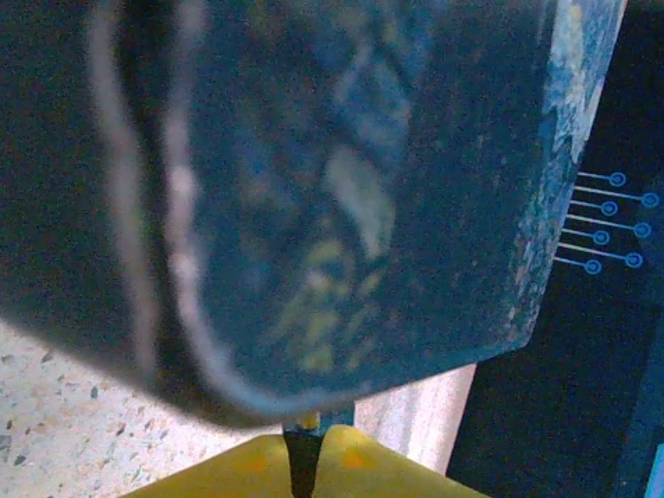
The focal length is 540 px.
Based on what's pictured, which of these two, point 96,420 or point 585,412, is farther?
point 585,412

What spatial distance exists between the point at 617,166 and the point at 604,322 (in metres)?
0.192

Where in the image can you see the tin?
(379, 181)

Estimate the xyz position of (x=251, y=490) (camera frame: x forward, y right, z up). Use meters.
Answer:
(0.069, -0.010, -0.031)

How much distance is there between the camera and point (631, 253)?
66.0 centimetres

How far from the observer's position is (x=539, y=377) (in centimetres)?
67.0

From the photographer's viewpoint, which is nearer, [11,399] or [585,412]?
[11,399]

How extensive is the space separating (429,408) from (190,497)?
405 millimetres

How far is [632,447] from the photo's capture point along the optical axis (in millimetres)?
620

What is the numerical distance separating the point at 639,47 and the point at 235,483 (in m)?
0.799

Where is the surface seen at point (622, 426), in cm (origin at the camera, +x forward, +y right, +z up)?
(62.8, 32.9, -20.2)

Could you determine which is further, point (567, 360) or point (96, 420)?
point (567, 360)

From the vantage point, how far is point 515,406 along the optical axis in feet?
2.203

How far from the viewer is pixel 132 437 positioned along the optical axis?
127 mm

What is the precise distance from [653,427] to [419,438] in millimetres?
338

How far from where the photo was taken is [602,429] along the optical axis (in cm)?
63.5

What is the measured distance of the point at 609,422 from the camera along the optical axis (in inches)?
24.95

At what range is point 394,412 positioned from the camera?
35.0cm
